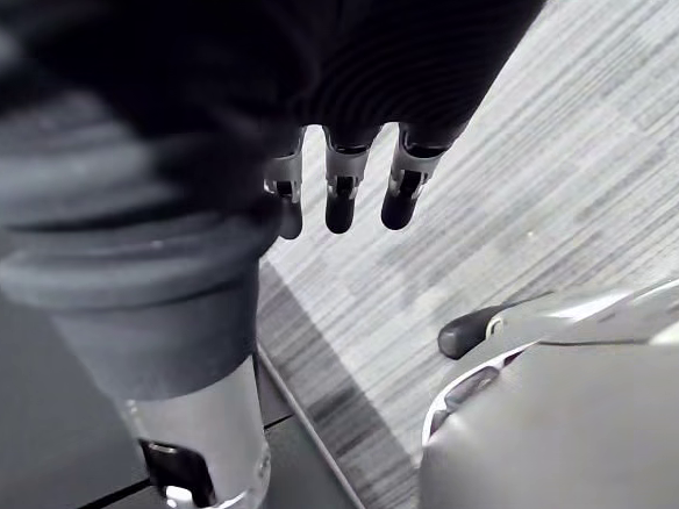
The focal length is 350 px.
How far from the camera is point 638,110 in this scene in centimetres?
51.7

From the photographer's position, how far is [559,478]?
0.272 ft

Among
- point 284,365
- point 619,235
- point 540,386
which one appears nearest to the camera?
point 540,386

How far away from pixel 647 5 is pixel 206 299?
774mm

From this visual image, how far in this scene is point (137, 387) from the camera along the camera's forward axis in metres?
0.060

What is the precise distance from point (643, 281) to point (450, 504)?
49.3 cm

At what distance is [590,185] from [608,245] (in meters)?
0.091

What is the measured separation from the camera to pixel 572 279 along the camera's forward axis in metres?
0.509

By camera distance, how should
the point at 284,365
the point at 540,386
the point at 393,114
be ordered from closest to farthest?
the point at 393,114, the point at 540,386, the point at 284,365

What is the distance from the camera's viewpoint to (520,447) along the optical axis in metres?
0.134

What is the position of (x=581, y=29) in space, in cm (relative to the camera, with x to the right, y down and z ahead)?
(37.3, -34.5, 56.5)

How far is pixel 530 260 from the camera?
1.744ft

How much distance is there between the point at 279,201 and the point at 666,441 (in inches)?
5.24

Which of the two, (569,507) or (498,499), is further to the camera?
(498,499)

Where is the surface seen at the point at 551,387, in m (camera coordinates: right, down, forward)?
(0.090, 0.057, 0.147)

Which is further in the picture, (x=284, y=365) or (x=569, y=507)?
(x=284, y=365)

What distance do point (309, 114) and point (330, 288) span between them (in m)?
0.559

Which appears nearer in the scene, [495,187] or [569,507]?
[569,507]

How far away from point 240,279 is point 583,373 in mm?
148

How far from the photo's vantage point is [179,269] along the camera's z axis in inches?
2.10

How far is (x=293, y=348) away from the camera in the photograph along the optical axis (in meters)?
0.636

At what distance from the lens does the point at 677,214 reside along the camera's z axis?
479mm

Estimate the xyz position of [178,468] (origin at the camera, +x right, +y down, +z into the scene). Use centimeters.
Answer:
(-3.2, 4.3, 6.6)
